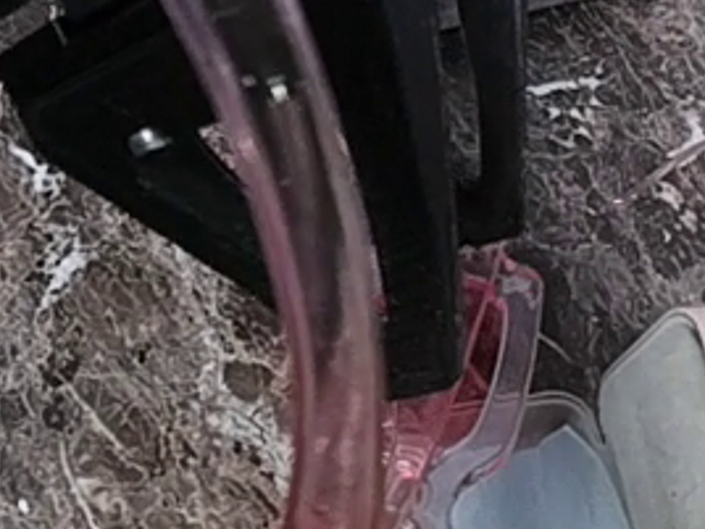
The point at <693, 214> vs the point at <143, 303>: is the first one nearer the camera?
(A) Yes
(B) No
Answer:
B
Camera-to-point at <119, 527> range?
(A) 0.434m
(B) 0.281m
Answer:
B
Tell me by how much the point at <227, 482> is farther from the camera than the point at <167, 25>.
(A) 0.569m
(B) 0.316m
(C) 0.175m
(D) 1.027m
Answer:
C
between the point at <40, 398> and the point at <603, 293> which is further from camera
(A) the point at <603, 293>
(B) the point at <40, 398>
Answer:
A
